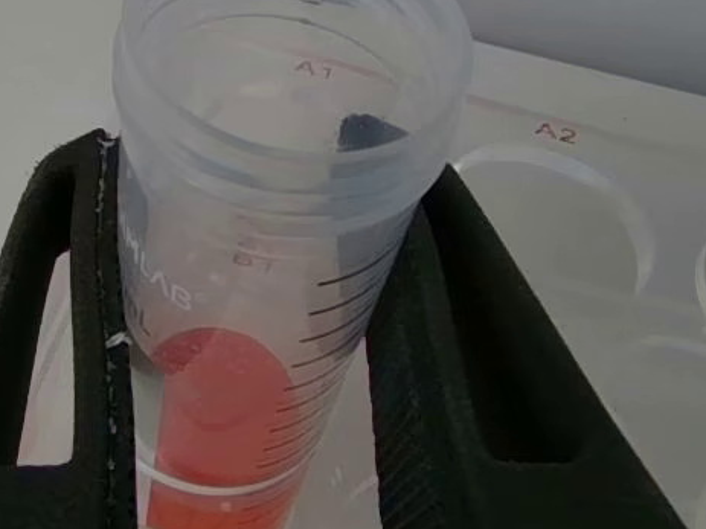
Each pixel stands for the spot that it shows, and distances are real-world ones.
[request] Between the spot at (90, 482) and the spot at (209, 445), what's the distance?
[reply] 5.2 centimetres
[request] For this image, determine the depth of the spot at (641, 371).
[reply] 22.4 centimetres
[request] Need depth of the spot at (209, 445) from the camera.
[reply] 14.5 centimetres
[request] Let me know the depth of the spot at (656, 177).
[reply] 25.8 centimetres
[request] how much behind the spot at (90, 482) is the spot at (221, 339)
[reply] 3.4 centimetres
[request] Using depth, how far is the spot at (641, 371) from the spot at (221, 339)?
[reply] 12.3 centimetres
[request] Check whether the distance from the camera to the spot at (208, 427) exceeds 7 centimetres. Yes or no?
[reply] yes
